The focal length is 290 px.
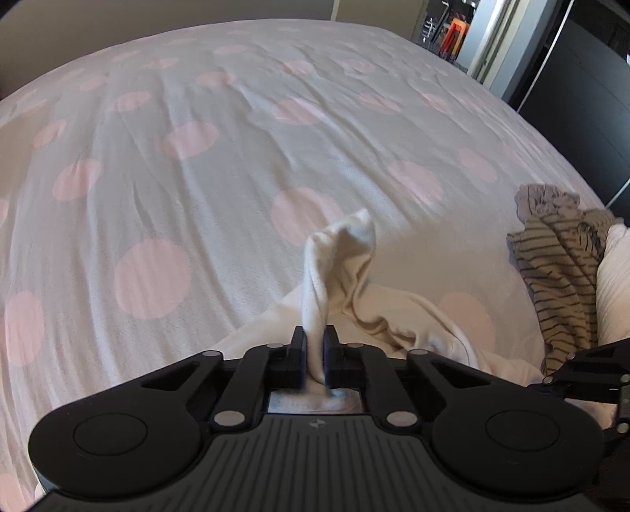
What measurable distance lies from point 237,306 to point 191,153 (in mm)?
191

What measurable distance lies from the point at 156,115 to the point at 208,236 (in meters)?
0.238

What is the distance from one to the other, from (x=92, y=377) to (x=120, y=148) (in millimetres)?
265

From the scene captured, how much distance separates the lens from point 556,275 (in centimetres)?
24.6

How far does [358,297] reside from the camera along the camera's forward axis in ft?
0.592

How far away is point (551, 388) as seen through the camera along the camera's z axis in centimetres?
13.5

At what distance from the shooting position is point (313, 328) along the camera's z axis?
0.472 feet

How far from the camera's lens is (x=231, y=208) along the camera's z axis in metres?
0.258

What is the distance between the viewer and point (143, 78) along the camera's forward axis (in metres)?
0.388

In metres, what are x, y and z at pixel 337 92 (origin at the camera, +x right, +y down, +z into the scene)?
(0.033, -0.273, 0.416)

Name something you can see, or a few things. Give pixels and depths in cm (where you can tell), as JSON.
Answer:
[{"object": "dark wardrobe", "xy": [591, 99]}, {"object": "bed sheet", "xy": [197, 158], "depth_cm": 28.8}]

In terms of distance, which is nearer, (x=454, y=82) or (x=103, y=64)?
(x=103, y=64)

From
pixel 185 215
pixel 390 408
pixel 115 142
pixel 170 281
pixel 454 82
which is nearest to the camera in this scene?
pixel 390 408

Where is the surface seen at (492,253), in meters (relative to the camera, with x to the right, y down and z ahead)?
(0.200, -0.010, 0.291)

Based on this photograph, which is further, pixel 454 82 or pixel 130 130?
pixel 454 82

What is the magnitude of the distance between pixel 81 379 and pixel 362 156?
0.360m

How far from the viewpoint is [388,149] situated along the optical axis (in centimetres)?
35.1

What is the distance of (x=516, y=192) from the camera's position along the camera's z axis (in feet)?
1.234
